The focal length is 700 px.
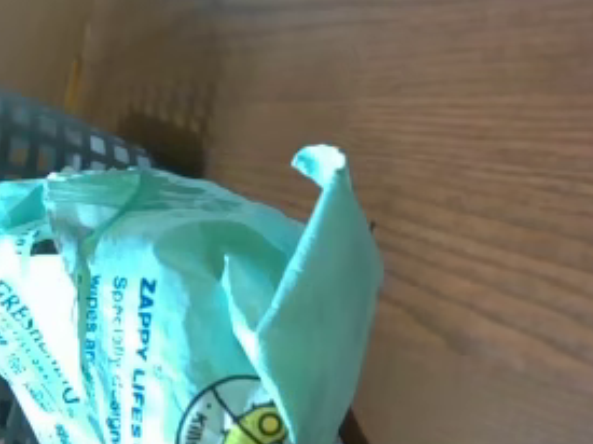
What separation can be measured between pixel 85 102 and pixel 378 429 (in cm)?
62.4

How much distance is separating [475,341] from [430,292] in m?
0.04

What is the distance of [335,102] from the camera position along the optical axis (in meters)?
0.49

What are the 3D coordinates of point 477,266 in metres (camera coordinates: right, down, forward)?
(0.090, 0.023, 0.373)

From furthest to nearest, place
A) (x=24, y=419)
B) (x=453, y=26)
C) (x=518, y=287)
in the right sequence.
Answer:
(x=24, y=419) → (x=453, y=26) → (x=518, y=287)

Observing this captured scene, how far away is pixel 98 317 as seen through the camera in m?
0.07

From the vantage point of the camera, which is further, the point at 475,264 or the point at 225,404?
the point at 475,264

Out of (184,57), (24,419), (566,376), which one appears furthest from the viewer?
(184,57)

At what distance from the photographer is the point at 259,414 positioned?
0.233 ft

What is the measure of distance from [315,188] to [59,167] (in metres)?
0.20

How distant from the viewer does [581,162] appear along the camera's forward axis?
344mm

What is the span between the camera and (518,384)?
34.2 cm

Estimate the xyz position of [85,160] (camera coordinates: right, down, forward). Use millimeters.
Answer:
(-166, -49, 534)

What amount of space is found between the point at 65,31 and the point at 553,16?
0.69 metres

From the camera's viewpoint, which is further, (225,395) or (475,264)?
(475,264)

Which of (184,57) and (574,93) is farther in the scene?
(184,57)

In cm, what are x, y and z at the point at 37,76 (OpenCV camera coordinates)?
(-33.5, -19.0, 87.7)

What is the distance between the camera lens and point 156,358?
0.07m

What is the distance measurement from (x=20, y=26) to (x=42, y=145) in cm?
42.4

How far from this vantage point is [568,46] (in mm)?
364

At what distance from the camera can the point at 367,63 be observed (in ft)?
1.55

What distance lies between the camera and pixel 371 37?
1.562ft

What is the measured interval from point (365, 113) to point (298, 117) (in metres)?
0.07
